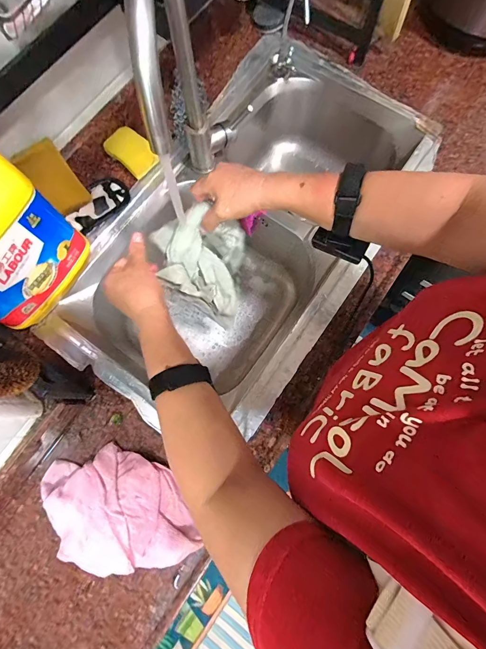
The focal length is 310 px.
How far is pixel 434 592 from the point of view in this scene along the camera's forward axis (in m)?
0.128

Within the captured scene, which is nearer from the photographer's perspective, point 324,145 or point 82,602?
point 82,602

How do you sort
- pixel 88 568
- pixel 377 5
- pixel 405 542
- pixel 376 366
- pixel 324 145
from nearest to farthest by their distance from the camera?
pixel 405 542 → pixel 376 366 → pixel 88 568 → pixel 377 5 → pixel 324 145

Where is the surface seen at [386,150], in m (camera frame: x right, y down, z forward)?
(0.307, -0.371, 0.673)

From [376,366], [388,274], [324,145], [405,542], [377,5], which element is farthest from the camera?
[324,145]

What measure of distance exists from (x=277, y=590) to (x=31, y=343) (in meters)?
0.532

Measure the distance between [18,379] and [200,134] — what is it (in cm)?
46.2

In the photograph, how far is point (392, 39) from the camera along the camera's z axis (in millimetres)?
657

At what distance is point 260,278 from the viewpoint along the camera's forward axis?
0.781 meters

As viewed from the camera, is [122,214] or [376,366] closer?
[376,366]

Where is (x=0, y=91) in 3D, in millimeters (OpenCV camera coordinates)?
(-330, -315, 419)

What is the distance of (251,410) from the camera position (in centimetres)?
48.9

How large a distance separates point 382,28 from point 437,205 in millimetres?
587

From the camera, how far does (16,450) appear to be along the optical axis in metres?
0.426

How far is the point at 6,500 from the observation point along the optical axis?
0.454m

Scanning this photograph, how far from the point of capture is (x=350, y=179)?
0.337m

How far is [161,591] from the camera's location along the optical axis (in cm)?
42.9

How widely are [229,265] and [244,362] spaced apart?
23.9cm

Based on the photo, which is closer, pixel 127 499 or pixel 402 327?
pixel 402 327

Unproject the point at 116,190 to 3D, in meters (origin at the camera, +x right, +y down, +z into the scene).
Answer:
(-0.241, -0.253, 0.588)

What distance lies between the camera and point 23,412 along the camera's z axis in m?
0.399

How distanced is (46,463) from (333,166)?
2.938 feet

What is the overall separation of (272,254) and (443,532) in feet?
2.071
